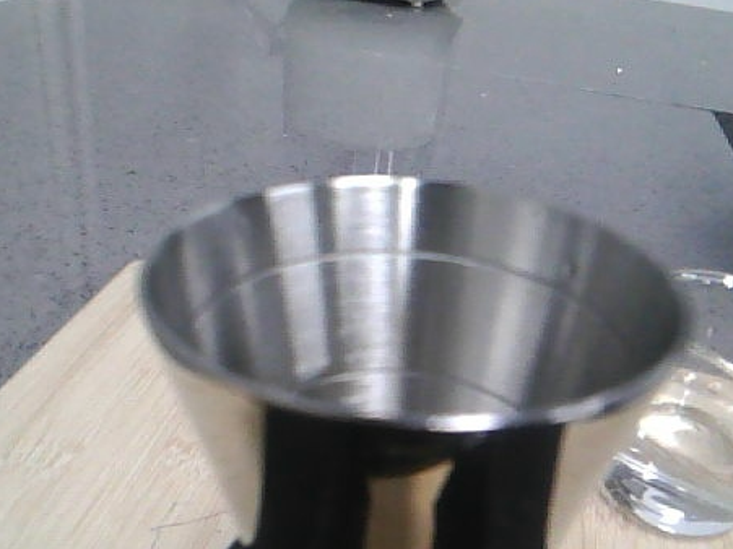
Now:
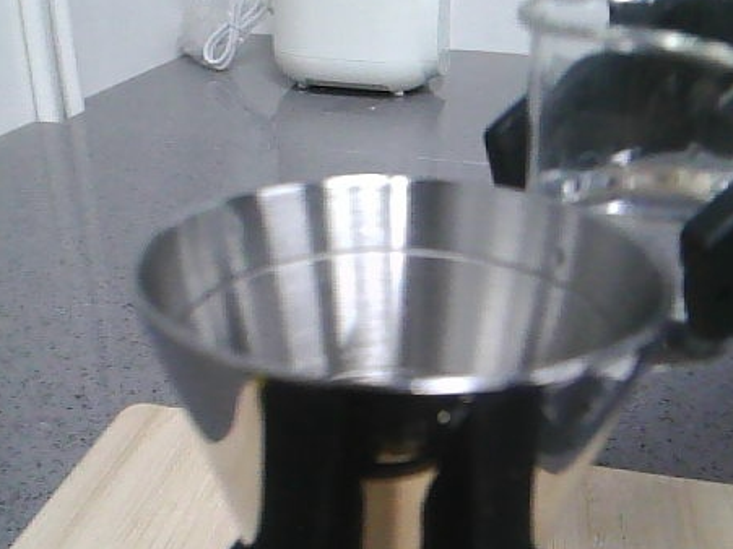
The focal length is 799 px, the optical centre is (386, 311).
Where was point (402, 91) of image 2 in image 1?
[420, 2]
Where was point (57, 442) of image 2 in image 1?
[53, 295]
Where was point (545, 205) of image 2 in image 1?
moved
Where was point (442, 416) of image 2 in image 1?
moved
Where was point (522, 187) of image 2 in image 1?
moved
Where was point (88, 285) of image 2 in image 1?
[87, 150]
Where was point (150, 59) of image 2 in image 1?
out of view
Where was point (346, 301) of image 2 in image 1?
moved
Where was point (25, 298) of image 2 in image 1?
[17, 156]
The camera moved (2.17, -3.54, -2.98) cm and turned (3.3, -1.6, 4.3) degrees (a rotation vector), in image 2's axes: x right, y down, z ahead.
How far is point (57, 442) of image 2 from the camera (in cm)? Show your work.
In image 1: (53, 295)
Lens distortion: small
Without the rotation = (53, 295) rotated by (-3.3, 1.6, -4.3) degrees = (80, 365)
Shift in y = 365 - 442 = -77 px
Pixels from centre = 365 - 311 = 54 px
Depth = (focal length * move down - pixels from centre * move ahead) / shift = (799 * (-3.54) - 54 * (-2.98)) / (-77) = (-2828.46 - (-160.92)) / (-77) = -2667.54 / (-77) = 34.6 cm
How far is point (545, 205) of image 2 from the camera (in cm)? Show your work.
In image 1: it moved, so can't triangulate
Depth: about 9.3 cm
